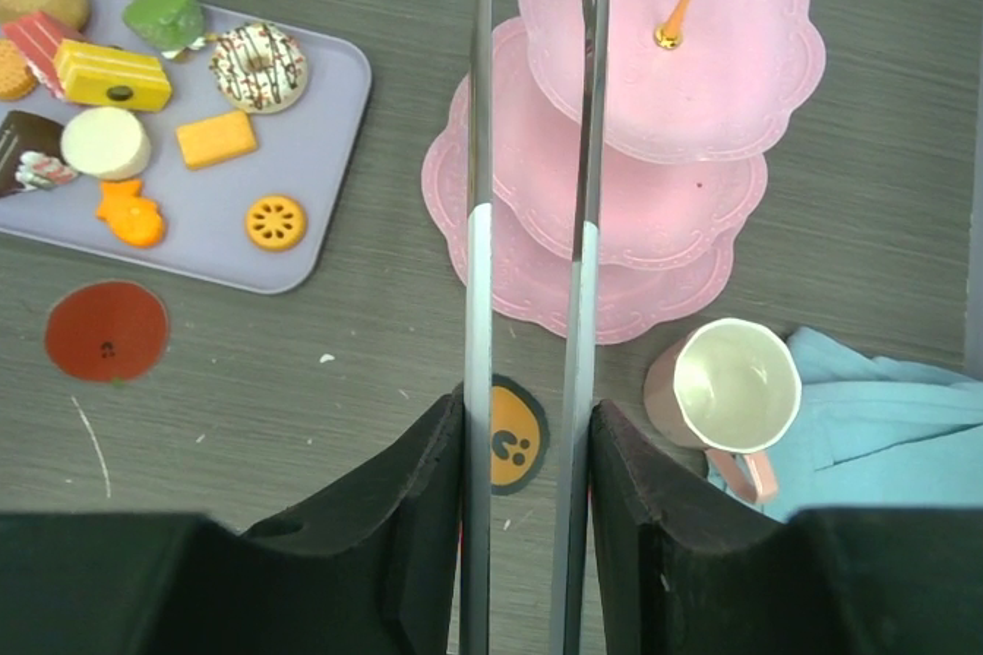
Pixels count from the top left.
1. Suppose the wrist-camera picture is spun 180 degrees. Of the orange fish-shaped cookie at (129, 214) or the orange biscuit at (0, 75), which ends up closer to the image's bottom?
the orange biscuit
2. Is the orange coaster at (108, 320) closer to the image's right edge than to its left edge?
no
